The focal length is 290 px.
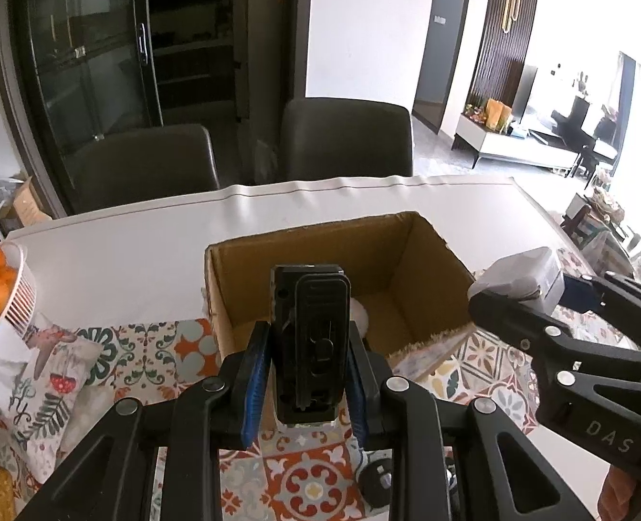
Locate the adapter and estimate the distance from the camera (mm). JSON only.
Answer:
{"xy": [523, 273], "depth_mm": 113}

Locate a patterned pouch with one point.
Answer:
(46, 380)

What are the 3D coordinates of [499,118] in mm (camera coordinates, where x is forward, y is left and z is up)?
(2013, -1602, 1231)

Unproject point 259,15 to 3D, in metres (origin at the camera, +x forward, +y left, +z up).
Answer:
(1.015, 0.270, 1.172)

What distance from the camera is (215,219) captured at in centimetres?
50.6

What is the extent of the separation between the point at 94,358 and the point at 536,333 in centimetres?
43.9

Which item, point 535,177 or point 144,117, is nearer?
point 144,117

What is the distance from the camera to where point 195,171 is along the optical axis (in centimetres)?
56.8

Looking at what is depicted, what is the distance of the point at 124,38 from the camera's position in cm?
80.9

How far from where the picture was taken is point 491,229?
566mm

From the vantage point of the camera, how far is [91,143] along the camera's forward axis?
1.586 feet

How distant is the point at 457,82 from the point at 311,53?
1974 millimetres

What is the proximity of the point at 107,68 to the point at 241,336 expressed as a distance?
4.738 feet

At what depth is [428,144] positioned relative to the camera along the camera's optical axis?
259.0 cm

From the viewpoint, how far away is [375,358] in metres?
0.09

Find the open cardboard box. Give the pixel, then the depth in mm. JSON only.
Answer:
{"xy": [432, 256], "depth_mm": 309}

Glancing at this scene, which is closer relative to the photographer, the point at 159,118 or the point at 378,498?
the point at 378,498

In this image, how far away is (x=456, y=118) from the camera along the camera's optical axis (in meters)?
2.42

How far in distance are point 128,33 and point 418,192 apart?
54.54 inches

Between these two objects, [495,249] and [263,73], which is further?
[263,73]
